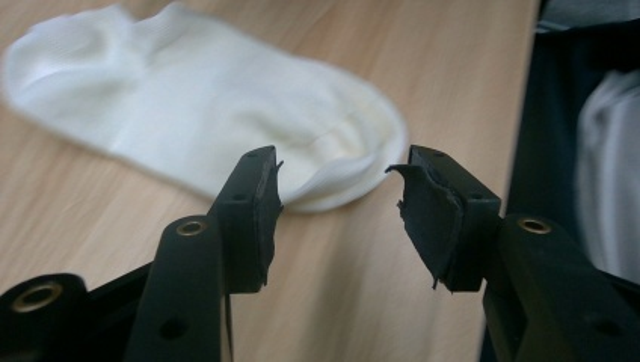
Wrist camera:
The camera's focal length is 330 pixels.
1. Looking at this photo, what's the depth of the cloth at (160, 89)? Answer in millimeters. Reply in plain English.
In camera coordinates, the cloth at (160, 89) has a depth of 179 mm.
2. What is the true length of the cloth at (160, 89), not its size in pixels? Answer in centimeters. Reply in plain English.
The span of the cloth at (160, 89) along its longest direction is 20.7 cm.
